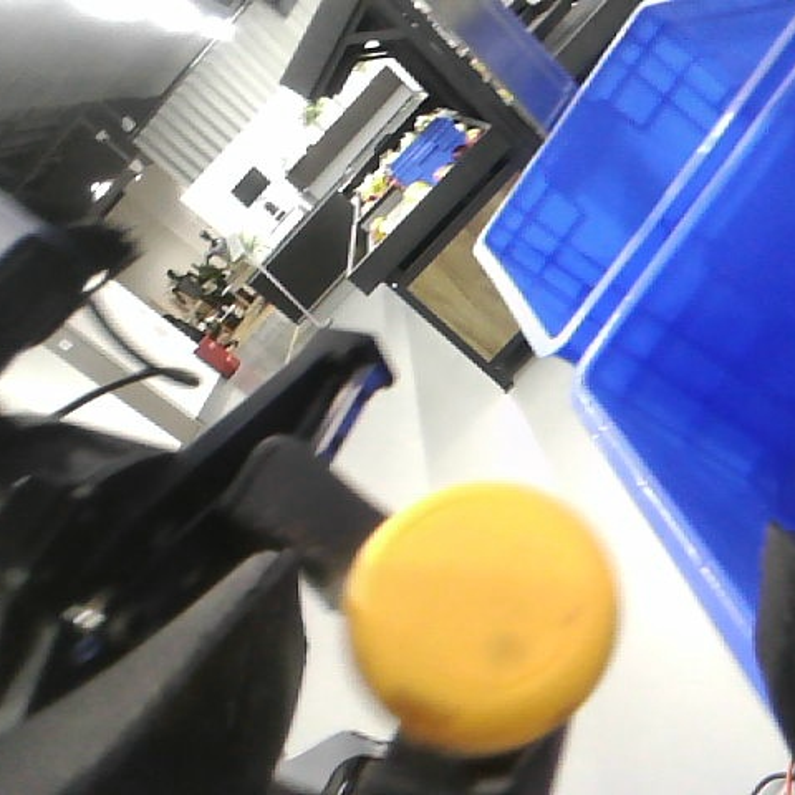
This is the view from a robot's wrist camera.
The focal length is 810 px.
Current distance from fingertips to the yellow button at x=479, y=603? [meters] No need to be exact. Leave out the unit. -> 0.01
